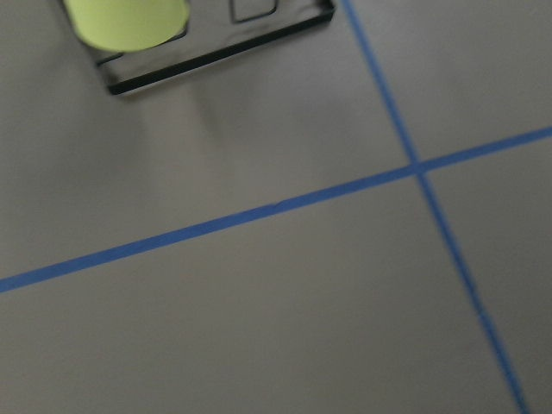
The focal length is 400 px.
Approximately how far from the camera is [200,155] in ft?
1.127

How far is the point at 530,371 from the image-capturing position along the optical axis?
33.4 cm

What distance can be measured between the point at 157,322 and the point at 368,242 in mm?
184

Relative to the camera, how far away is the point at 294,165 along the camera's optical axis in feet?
1.153

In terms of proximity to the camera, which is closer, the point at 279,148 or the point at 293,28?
the point at 279,148

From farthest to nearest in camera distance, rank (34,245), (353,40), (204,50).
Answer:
(353,40) → (204,50) → (34,245)

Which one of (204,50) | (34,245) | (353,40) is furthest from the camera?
(353,40)

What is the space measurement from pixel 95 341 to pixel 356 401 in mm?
207

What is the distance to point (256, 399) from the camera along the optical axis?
30.7 centimetres

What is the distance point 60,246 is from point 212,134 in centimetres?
15.2

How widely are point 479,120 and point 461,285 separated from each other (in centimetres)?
16.0

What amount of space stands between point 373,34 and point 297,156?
151 millimetres

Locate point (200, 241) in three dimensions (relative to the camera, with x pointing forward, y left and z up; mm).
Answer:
(328, 62, -27)

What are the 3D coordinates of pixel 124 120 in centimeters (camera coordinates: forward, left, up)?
(34.3, 13.0, 7.6)

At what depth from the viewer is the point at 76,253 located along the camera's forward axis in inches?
12.41

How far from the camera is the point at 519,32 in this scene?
1.351 feet

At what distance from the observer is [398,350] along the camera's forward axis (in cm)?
32.6

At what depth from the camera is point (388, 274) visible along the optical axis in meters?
0.339

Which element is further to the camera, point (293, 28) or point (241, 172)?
point (293, 28)

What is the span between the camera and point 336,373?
0.317m

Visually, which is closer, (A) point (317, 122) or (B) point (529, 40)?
(A) point (317, 122)

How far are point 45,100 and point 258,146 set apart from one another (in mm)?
184

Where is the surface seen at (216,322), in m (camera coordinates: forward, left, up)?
(0.316, 0.047, -0.089)
